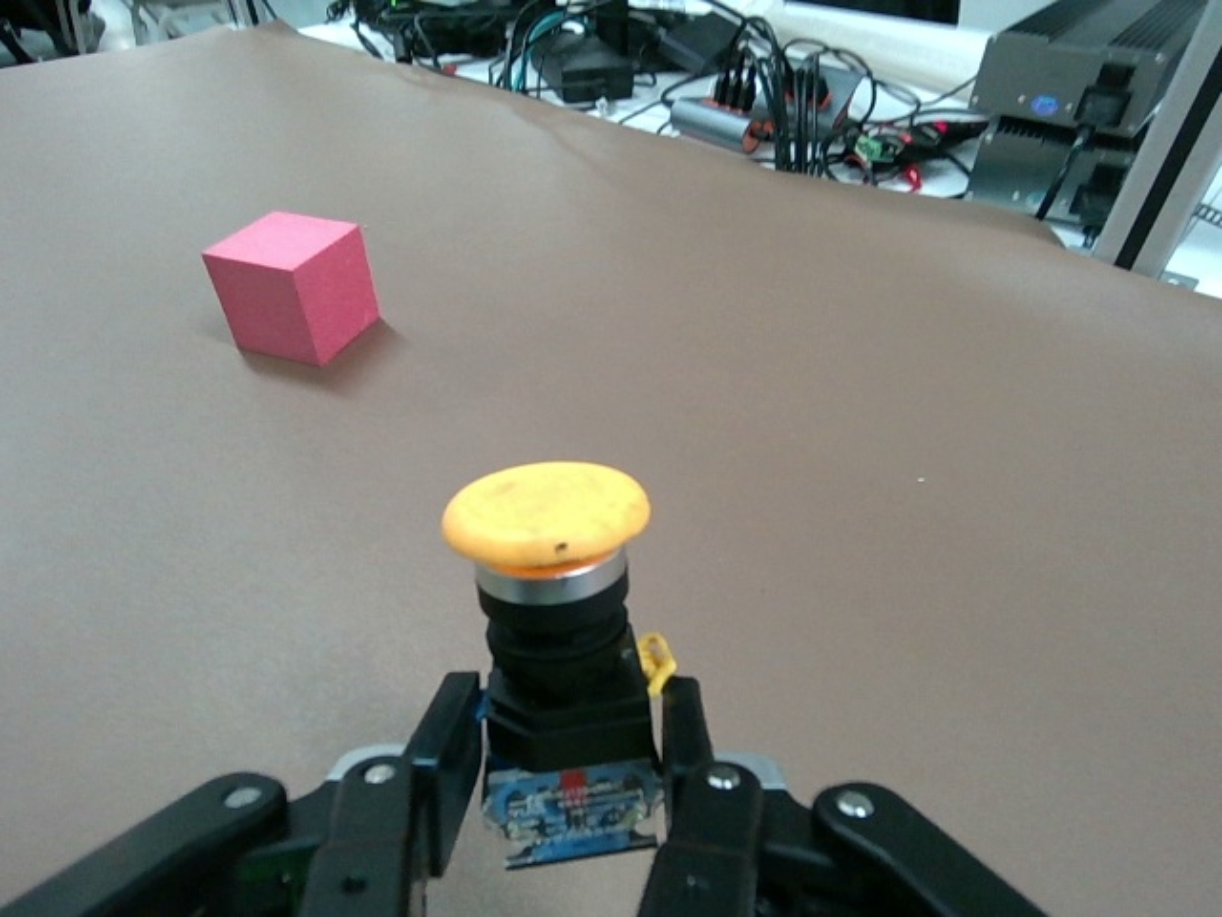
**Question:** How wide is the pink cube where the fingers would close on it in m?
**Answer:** Around 0.083 metres.

